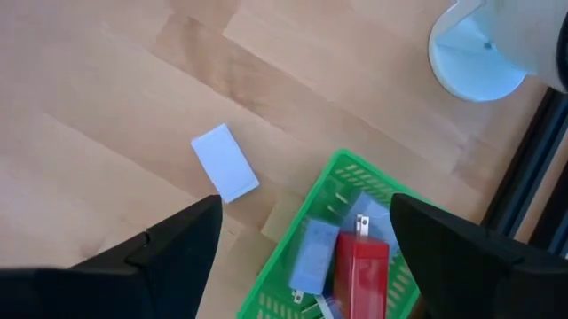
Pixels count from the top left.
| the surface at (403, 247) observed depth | 98 mm |
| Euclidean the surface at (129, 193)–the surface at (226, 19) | 184 mm |
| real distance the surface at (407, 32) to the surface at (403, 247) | 261 mm |
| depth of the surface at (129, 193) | 256 mm |
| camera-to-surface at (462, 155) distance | 289 mm |
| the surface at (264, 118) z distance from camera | 270 mm |
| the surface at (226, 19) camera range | 270 mm |
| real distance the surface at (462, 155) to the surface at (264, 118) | 203 mm |
